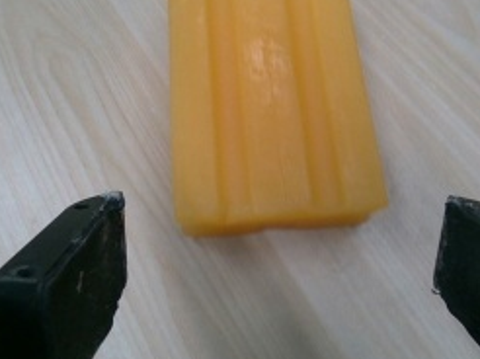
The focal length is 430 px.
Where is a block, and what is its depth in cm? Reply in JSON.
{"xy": [276, 143], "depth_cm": 14.4}
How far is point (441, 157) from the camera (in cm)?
17.3
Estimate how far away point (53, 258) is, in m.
0.069
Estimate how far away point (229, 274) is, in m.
0.160
